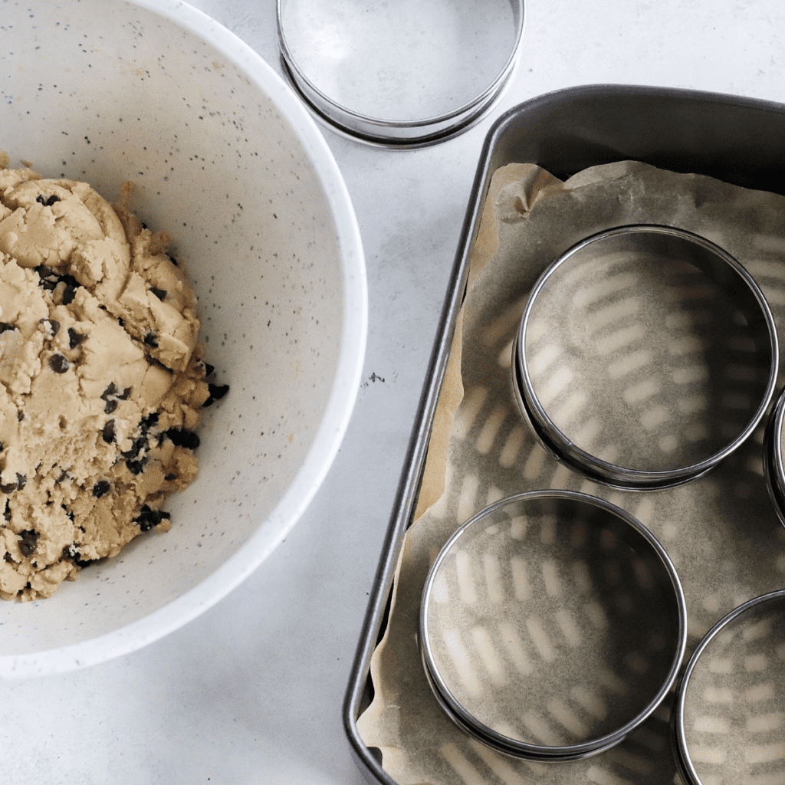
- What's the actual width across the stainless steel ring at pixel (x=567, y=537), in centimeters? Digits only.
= 9.0
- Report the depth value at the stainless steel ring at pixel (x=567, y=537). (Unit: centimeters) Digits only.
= 38.7
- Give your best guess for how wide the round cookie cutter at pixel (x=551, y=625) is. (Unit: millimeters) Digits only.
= 91
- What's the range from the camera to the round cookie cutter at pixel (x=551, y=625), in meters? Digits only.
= 0.383
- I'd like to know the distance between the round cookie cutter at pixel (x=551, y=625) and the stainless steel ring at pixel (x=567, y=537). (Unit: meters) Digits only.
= 0.030
